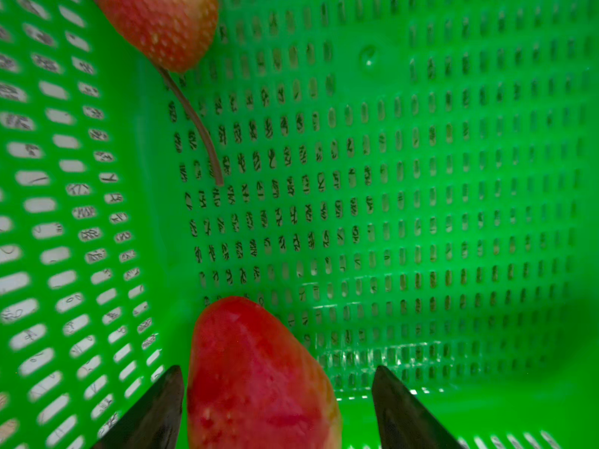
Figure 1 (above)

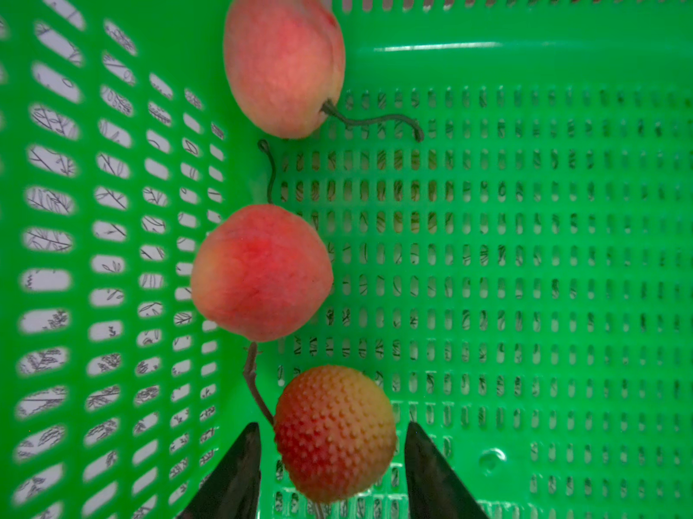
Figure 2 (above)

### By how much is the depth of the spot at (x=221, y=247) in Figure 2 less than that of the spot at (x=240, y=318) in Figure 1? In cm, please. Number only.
2.2

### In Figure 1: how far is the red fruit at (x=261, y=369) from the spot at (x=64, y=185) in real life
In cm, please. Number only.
9.0

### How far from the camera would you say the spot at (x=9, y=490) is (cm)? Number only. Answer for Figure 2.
5.0

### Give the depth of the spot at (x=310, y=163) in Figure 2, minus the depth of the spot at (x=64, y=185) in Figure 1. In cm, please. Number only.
3.7

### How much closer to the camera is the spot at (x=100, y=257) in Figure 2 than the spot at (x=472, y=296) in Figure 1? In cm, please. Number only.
5.5

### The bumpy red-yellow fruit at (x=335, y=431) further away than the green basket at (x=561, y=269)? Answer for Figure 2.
No.

